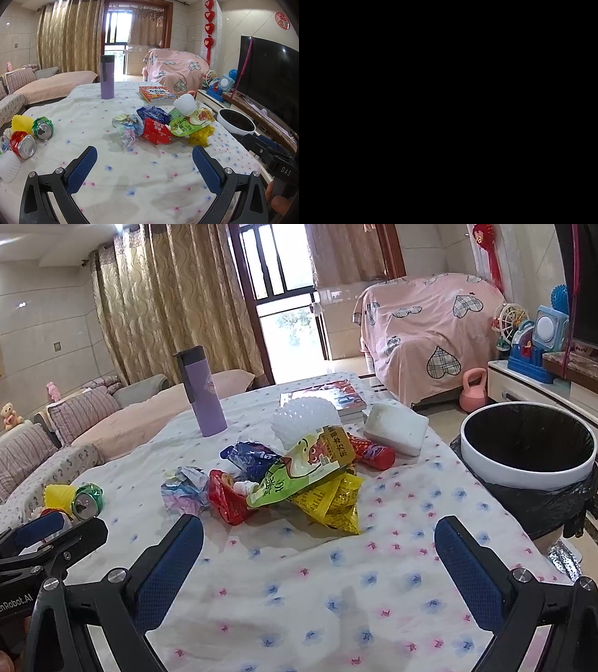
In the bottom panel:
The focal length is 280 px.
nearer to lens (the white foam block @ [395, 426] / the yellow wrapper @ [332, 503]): yellow wrapper
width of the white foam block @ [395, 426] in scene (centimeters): 7.9
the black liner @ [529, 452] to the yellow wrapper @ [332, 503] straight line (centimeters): 34.8
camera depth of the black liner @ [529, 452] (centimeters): 35.2
